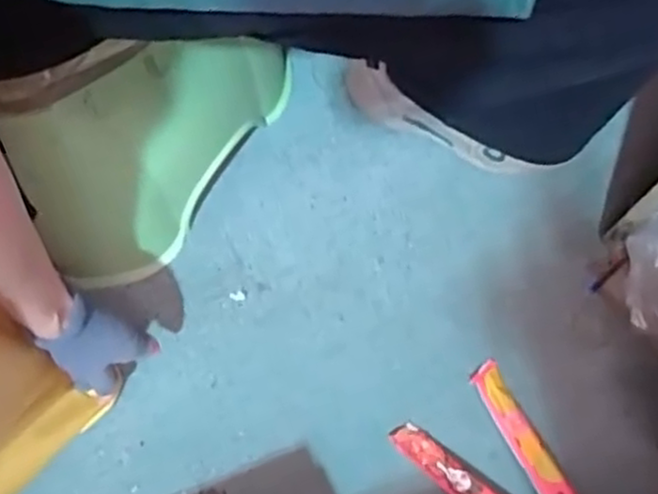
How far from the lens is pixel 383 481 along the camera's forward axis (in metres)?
0.623

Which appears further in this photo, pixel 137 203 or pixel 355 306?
pixel 355 306

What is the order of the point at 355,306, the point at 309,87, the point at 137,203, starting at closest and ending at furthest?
the point at 137,203, the point at 355,306, the point at 309,87

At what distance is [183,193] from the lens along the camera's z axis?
0.661 metres

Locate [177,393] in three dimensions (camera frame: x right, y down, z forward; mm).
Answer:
(-141, 136, 653)

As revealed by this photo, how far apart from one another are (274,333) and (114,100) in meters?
0.252

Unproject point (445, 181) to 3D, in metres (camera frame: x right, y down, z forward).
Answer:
(0.113, -0.063, 0.728)

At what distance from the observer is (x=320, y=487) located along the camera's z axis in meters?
0.622

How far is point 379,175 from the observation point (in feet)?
2.383

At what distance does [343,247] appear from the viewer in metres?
0.702

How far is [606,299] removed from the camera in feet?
2.245

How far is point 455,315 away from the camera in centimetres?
67.5

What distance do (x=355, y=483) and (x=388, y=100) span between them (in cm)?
34.8

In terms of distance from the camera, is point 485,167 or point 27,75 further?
point 485,167

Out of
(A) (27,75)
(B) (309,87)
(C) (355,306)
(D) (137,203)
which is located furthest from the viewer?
(B) (309,87)

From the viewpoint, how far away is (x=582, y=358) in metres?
0.659

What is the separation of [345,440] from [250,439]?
3.39 inches

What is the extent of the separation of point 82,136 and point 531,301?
0.418 m

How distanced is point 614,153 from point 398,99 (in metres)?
0.236

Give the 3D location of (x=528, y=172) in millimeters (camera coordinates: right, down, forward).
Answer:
(196, -71, 732)

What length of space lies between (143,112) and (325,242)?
22.0 centimetres

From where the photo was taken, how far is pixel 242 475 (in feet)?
2.047

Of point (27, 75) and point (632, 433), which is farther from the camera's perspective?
point (632, 433)
